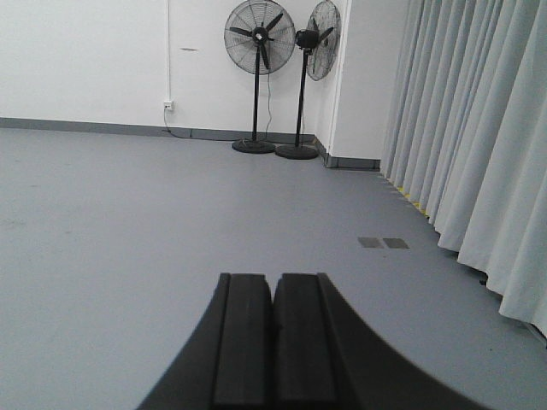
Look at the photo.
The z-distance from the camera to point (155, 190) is 2.71 meters.
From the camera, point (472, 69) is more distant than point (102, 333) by 0.61 meters.
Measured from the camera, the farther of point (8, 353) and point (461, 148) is point (461, 148).
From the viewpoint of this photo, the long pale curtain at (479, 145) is 1.91 meters away.
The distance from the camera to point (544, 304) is 1.53 meters.
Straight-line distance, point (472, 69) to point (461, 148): 0.38 meters.
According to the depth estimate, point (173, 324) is 1.52 meters from the camera.
